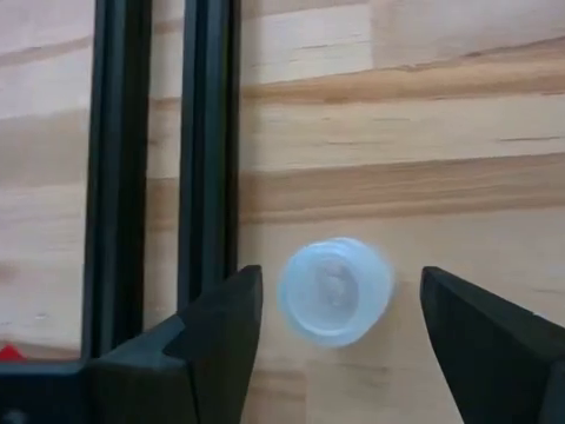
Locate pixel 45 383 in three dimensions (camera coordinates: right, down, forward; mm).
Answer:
(-22, 16, 37)

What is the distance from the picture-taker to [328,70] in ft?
0.574

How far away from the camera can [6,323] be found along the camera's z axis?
231 mm

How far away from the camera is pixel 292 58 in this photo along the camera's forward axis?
18.2 centimetres

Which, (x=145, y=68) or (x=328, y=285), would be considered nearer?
(x=328, y=285)

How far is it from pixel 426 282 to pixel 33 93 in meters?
0.247

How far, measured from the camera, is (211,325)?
7.1 cm

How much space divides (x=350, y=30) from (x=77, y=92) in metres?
0.156

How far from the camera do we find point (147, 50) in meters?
0.206

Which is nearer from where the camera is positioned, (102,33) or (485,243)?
(485,243)

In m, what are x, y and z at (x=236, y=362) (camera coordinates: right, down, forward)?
(-0.010, 0.032, 0.081)

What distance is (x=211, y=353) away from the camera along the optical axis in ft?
0.219

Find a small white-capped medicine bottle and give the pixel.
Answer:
(333,293)

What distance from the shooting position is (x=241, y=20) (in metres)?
0.194

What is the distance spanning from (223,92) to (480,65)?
0.369ft

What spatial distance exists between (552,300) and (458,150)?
0.223ft

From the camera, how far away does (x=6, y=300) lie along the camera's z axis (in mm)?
232

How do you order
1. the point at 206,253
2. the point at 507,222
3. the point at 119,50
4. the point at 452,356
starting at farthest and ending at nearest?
1. the point at 119,50
2. the point at 206,253
3. the point at 507,222
4. the point at 452,356
